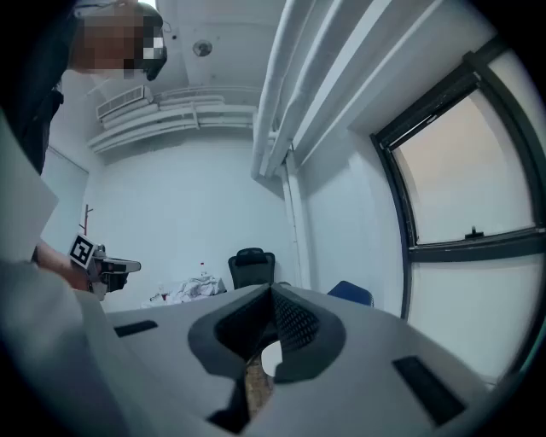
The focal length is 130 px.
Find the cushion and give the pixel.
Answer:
(271, 359)

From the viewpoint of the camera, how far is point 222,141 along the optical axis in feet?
5.414

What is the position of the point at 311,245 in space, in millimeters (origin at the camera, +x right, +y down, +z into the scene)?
(416, 276, 1340)

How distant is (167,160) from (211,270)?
1600mm

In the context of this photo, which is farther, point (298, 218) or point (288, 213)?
point (288, 213)

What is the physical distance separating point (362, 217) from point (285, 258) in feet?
3.430

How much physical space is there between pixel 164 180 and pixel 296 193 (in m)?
1.672

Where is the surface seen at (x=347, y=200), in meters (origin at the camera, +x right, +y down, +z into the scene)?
(0.522, -0.137, 0.826)

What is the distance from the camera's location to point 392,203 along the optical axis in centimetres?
64.8

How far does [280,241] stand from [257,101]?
6.543ft

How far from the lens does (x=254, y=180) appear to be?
1649 millimetres

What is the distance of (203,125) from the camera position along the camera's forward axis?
134.9cm

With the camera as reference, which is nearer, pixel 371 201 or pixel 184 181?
pixel 371 201

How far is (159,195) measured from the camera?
1316 millimetres

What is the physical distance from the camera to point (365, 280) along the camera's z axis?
682 mm

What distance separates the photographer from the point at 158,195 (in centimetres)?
131.2

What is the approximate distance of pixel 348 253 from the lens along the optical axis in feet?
2.752

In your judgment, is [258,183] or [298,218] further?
[258,183]
